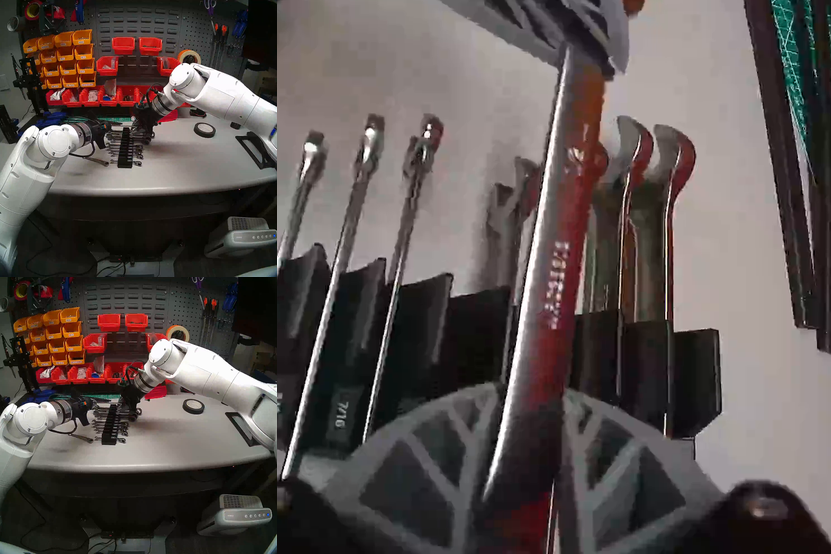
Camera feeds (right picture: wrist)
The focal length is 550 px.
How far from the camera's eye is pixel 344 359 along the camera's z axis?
155 millimetres

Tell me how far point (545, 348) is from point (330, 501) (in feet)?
0.17

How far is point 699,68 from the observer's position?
0.957ft

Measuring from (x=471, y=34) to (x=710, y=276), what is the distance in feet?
0.51

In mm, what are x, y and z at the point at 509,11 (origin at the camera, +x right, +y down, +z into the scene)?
(-10, -63, 125)

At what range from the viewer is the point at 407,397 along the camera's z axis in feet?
0.51

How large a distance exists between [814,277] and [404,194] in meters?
0.20

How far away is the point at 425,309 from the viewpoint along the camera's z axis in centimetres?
16.2

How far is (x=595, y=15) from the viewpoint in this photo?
0.12 metres

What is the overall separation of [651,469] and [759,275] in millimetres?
187

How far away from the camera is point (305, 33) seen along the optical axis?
0.689 feet

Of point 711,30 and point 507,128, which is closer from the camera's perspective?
point 507,128

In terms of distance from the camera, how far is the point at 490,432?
102mm

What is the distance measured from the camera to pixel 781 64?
30.5 centimetres

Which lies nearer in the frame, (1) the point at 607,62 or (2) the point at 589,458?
(2) the point at 589,458

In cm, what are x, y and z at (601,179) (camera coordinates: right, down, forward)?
(1.9, -3.8, 21.4)

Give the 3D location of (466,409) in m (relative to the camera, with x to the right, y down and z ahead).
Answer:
(-0.017, 0.025, 0.104)

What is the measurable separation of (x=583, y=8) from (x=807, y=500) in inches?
8.26

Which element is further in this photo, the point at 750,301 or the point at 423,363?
the point at 750,301

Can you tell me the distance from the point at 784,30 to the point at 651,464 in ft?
1.10

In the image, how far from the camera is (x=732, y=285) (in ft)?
0.81

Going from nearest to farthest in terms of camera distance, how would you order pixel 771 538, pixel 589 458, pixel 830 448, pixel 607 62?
pixel 771 538 → pixel 589 458 → pixel 607 62 → pixel 830 448

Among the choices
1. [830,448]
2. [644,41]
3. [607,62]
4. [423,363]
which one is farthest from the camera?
[644,41]
